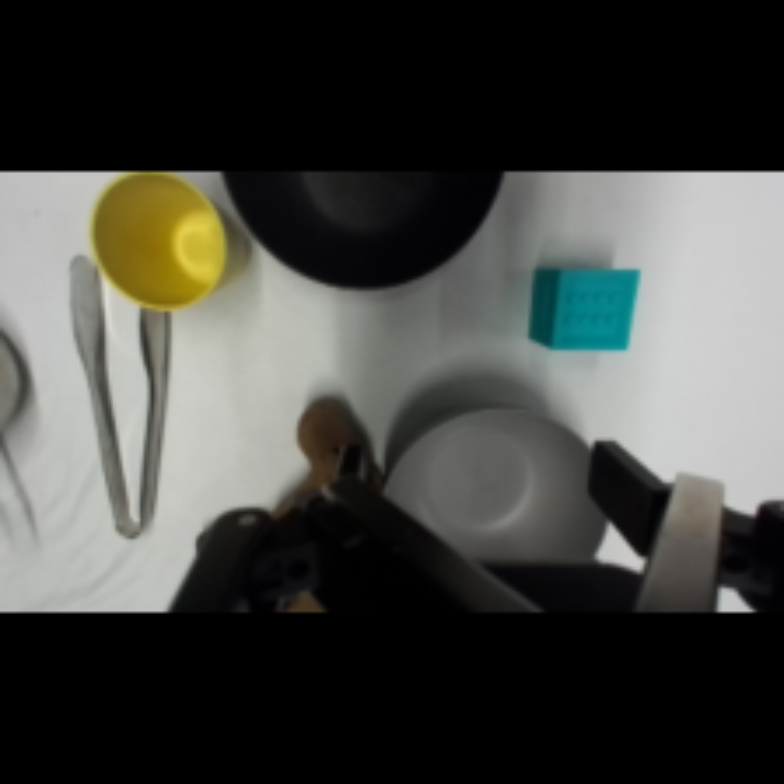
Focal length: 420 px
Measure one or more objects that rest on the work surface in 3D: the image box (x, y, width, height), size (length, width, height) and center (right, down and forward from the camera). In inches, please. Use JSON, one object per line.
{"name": "teal block", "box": [528, 270, 112, 80], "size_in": [2.3, 2.1, 2.0], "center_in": [5.3, -2.5, 12.3]}
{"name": "yellow cup", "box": [91, 172, 157, 140], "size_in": [3.3, 3.0, 3.1], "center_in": [-5.5, -3.8, 11.4]}

